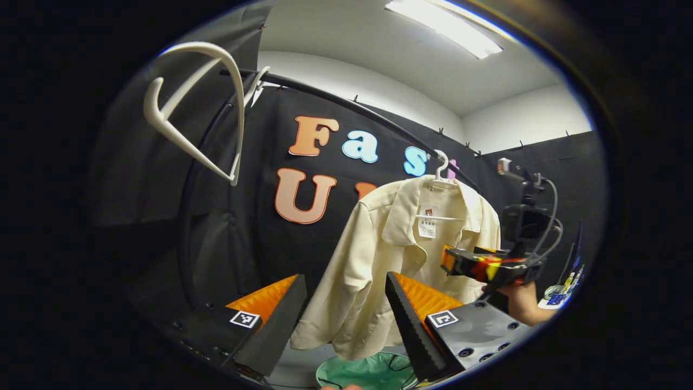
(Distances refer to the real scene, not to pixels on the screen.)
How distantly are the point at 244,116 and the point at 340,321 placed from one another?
4.169 feet

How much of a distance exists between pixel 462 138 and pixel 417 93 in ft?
2.910

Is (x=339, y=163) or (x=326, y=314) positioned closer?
(x=326, y=314)

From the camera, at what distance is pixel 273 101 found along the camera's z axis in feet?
3.165

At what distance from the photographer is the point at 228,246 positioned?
2.525 feet

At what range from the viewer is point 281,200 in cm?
89.9

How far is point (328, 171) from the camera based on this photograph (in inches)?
37.86

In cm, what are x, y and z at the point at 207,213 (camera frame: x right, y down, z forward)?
(-70.0, 9.1, 65.9)

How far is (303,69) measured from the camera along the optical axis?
1214 millimetres

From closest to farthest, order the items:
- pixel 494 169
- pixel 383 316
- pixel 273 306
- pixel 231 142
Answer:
pixel 273 306 → pixel 383 316 → pixel 231 142 → pixel 494 169

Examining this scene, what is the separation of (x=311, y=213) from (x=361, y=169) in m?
0.407

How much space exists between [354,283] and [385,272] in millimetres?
79

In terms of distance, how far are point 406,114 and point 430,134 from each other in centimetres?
59.0

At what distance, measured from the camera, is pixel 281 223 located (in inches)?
35.03

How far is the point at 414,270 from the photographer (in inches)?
14.04

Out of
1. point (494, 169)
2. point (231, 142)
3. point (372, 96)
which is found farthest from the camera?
point (372, 96)

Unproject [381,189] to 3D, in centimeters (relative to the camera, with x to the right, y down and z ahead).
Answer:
(8.6, -2.0, 41.9)

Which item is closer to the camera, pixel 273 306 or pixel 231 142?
pixel 273 306

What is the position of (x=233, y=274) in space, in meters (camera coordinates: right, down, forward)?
(-0.640, 0.494, 0.731)

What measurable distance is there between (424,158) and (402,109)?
0.899 metres

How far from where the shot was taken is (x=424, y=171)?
104.1 cm

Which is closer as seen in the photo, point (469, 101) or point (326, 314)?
point (326, 314)

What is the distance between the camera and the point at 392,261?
0.352 m
